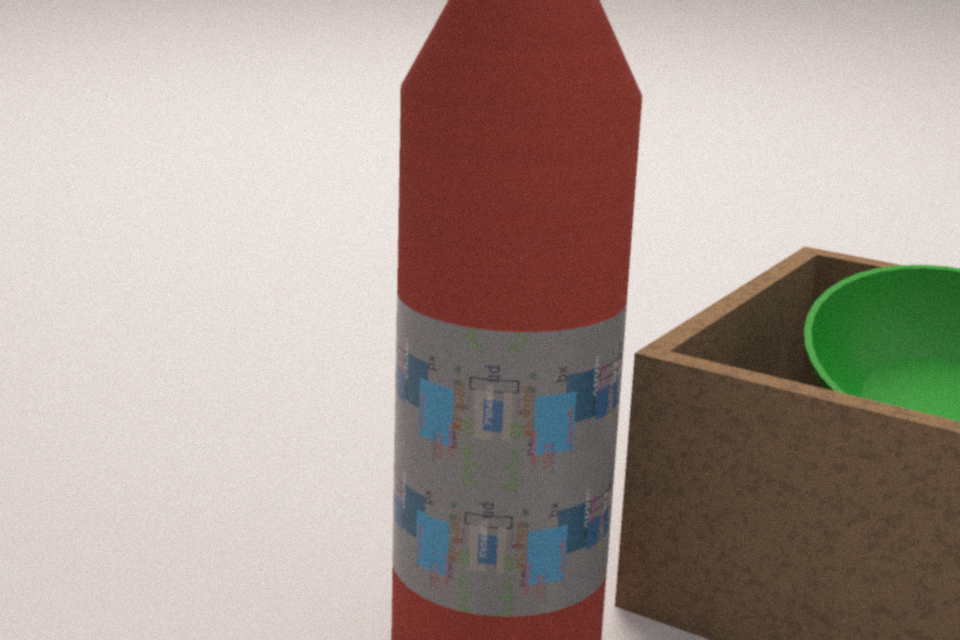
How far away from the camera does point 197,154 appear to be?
1405 millimetres

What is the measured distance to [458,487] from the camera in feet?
1.68

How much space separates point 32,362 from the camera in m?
0.86

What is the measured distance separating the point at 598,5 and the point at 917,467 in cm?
20.8

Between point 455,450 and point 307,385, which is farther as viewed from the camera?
point 307,385

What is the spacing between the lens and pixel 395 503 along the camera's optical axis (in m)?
0.55

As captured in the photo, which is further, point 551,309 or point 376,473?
point 376,473

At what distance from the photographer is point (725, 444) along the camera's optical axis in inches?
22.00

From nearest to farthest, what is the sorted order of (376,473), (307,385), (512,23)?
(512,23) → (376,473) → (307,385)

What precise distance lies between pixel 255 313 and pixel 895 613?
1.769 ft

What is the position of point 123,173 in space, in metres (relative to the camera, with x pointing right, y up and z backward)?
(-0.340, 0.140, -1.319)

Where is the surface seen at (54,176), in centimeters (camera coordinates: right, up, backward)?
(-40.0, 13.5, -129.9)

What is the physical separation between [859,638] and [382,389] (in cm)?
36.6

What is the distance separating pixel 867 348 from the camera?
636mm

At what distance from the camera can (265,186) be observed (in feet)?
4.24

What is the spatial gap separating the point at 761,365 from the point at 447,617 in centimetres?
23.0

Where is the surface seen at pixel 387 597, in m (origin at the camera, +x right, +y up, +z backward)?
(-0.041, -0.123, -0.611)

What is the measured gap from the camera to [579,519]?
52.3 cm

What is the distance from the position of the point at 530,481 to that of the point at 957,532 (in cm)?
16.1

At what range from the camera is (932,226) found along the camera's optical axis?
4.075 ft

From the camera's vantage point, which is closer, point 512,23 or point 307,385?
point 512,23

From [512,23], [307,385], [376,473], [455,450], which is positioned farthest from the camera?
[307,385]

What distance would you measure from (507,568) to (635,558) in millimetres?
98
